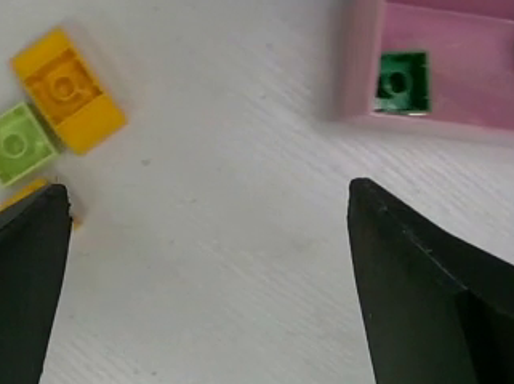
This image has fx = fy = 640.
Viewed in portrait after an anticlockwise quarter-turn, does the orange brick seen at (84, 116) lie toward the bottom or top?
Bottom.

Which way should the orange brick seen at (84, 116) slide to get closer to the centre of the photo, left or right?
Right.

